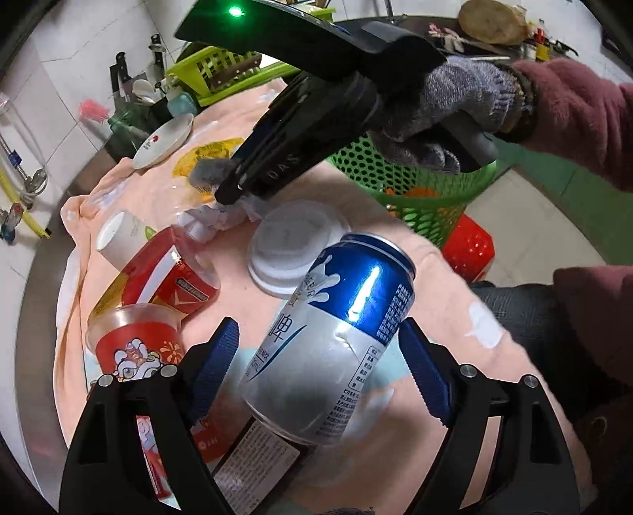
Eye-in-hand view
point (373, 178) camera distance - 50 cm
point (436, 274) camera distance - 17 cm
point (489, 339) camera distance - 14 cm
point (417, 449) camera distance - 11 cm
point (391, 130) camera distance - 10 cm
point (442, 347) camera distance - 9 cm
